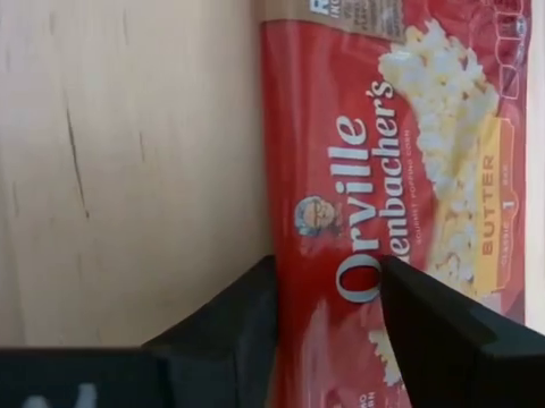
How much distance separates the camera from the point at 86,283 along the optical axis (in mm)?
86

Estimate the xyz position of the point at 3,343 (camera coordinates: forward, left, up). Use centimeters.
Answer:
(8.1, 5.6, -3.0)

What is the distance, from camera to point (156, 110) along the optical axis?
0.293 ft

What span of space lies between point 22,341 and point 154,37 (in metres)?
0.07

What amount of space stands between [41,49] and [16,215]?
3.5 cm

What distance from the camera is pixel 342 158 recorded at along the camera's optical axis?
0.314 ft

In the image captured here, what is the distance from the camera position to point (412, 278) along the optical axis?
86 millimetres

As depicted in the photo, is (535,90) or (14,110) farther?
(535,90)

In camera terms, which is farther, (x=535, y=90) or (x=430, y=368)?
(x=535, y=90)

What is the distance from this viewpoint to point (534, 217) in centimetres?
15.2

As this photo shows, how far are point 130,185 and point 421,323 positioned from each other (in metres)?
0.07

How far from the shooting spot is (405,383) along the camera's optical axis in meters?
0.09

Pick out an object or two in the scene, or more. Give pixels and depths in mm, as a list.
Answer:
- popcorn bag (414,147): 105 mm

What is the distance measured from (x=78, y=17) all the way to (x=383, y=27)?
75 mm

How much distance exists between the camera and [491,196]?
121mm

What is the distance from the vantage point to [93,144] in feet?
0.28

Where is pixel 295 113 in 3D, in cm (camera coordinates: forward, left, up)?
(9.2, -0.6, 2.2)
